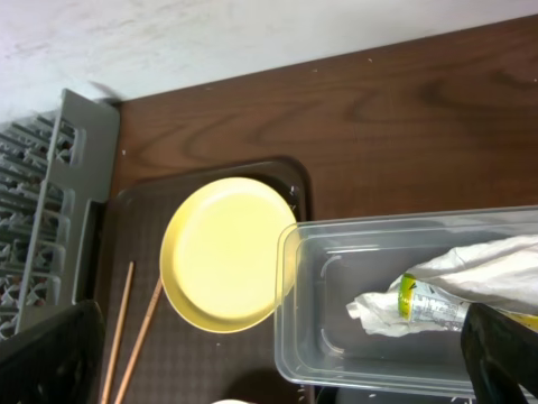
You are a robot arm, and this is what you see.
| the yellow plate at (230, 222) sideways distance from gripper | 6.3 cm to the left |
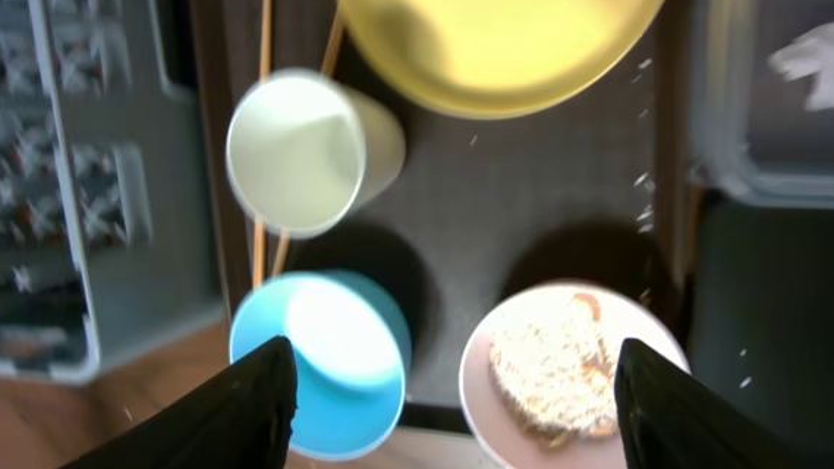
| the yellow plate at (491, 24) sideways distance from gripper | 2.2 cm to the right |
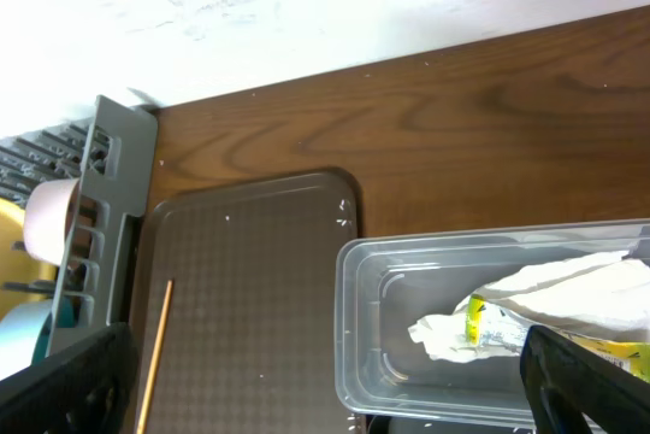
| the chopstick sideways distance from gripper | 19.9 cm to the left |
